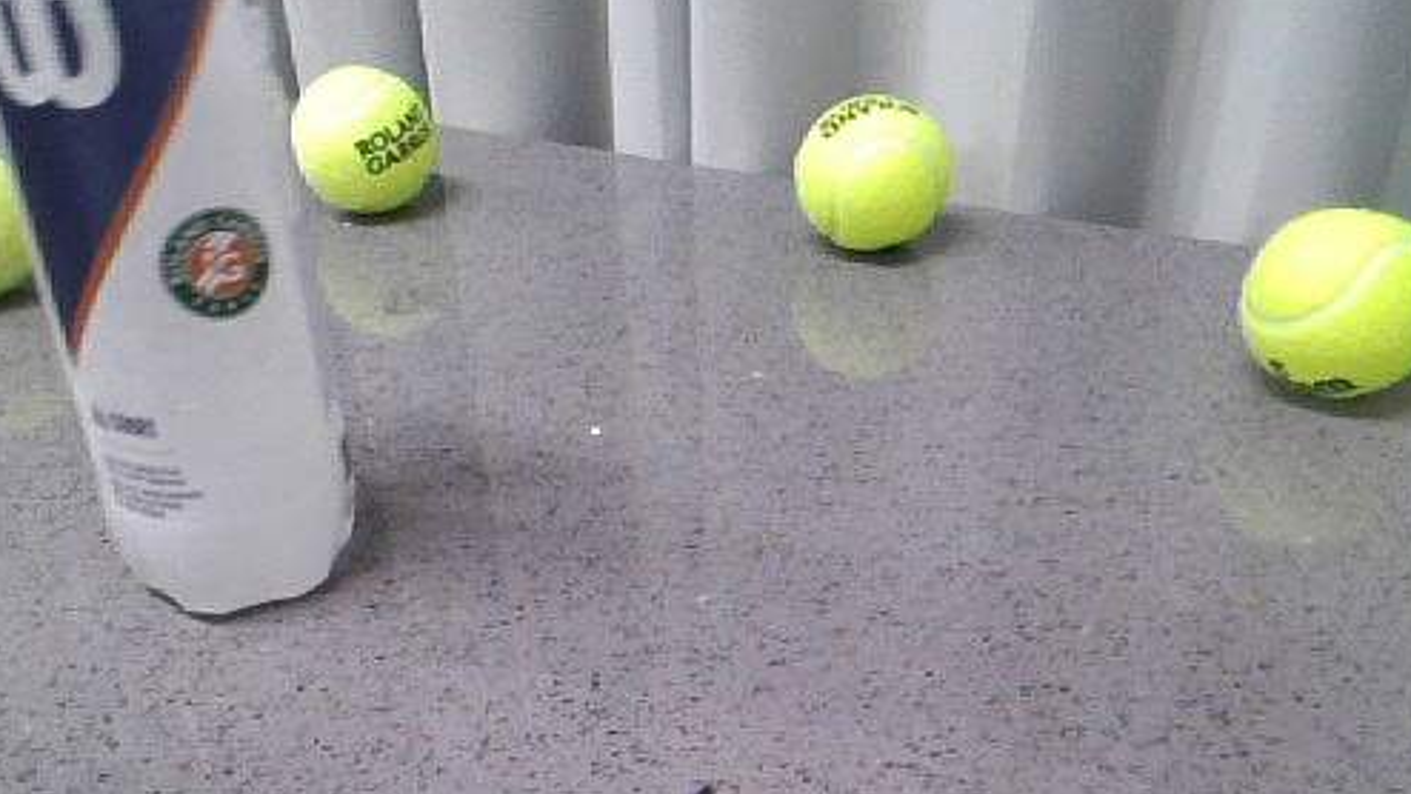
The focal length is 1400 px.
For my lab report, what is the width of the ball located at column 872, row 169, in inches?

About 2.7 inches across.

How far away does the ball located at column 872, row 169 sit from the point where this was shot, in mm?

The depth is 600 millimeters.

